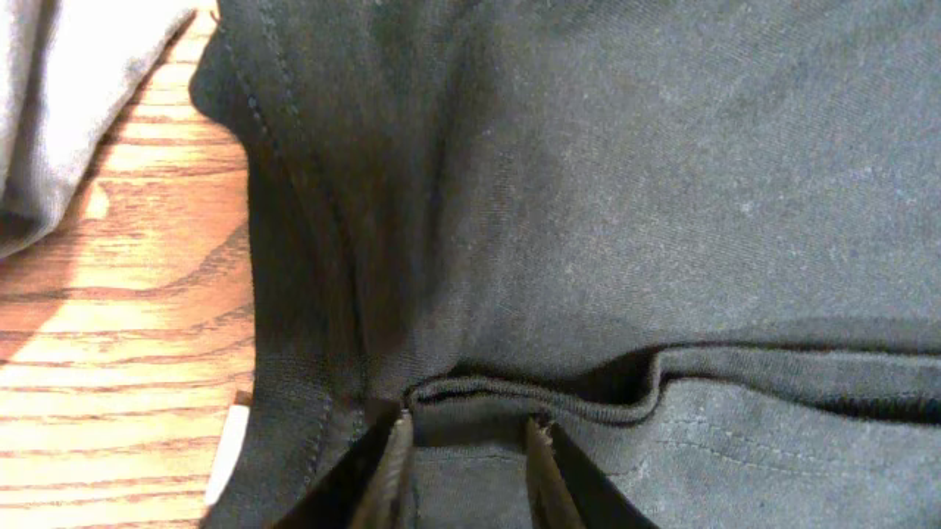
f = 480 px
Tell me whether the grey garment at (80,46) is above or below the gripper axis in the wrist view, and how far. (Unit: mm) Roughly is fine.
up 70
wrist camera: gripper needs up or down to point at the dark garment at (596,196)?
up
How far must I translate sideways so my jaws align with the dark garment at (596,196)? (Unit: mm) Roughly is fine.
right 27
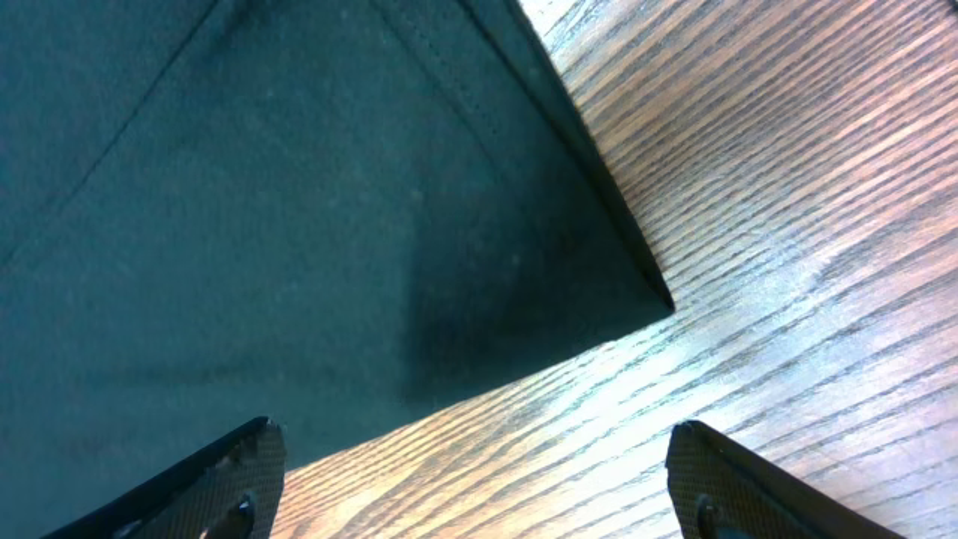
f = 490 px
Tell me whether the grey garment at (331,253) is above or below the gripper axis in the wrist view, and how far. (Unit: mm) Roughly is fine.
up 10
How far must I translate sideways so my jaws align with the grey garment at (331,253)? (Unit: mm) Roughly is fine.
left 47
